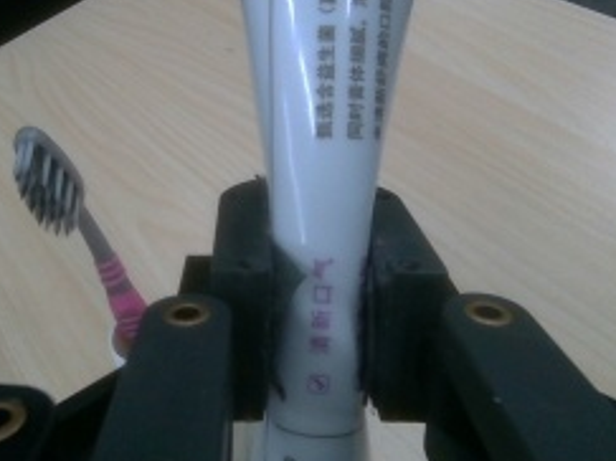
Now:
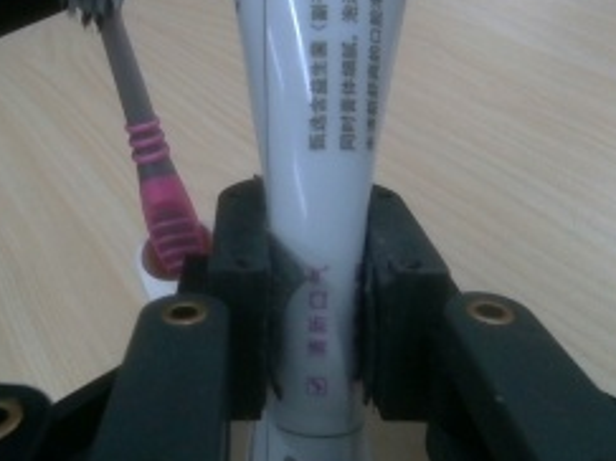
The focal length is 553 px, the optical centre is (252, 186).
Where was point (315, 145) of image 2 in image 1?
moved
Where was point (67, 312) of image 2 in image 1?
[57, 343]
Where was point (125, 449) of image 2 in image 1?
on the gripper
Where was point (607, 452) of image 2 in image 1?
on the gripper
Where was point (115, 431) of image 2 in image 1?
on the gripper
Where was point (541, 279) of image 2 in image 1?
hidden
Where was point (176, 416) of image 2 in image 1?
on the gripper
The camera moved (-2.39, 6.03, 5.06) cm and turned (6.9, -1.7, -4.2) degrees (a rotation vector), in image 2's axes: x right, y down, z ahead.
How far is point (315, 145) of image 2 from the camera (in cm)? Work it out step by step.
Same point in image 1: it moved, so can't triangulate
Depth ≈ 7.9 cm
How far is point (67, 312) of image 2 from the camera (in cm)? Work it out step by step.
Same point in image 1: (57, 343)
Lens distortion: small
Without the rotation = (57, 343) rotated by (-6.9, 1.7, 4.2) degrees = (54, 401)
Parallax in y = 401 − 312 = 89 px
Pixels from centre = 401 − 186 = 215 px
Depth = (focal length × move down − pixels from centre × move ahead) / parallax = (553 × 6.03 − 215 × 5.06) / 89 = (3334.59 − 1087.9) / 89 = 2246.69 / 89 = 25.2 cm
